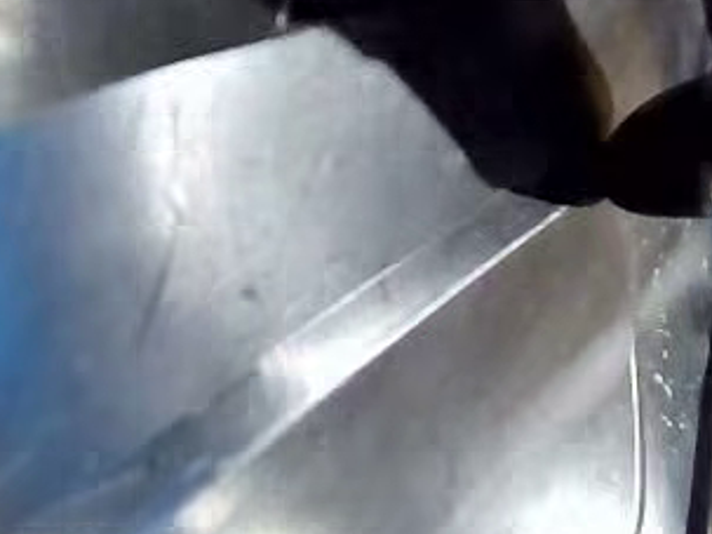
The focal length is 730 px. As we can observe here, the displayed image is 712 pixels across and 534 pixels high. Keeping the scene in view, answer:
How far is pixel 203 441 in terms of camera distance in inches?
2.53

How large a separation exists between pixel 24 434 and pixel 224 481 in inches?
0.79

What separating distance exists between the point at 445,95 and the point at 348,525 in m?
0.047

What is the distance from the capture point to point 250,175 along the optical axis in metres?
0.063

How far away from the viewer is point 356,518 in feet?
0.260

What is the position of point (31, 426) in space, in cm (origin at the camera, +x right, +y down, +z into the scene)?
(-2.5, 1.2, 5.4)

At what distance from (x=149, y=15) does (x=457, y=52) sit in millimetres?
32

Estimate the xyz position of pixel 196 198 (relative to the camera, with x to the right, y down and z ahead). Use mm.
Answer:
(-13, -5, 60)

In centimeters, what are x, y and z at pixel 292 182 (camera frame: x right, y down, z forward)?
(-0.6, -0.7, 6.6)

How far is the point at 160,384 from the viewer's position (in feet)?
0.201

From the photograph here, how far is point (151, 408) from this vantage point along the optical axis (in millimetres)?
61

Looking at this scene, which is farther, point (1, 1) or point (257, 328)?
point (257, 328)

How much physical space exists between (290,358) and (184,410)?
0.012 m

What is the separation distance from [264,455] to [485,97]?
0.044 meters

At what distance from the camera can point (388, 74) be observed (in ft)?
0.232

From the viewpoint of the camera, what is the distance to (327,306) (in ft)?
0.240

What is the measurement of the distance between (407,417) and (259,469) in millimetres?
22

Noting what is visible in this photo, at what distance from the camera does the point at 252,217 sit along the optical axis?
0.064m

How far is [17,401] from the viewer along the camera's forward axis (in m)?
0.052
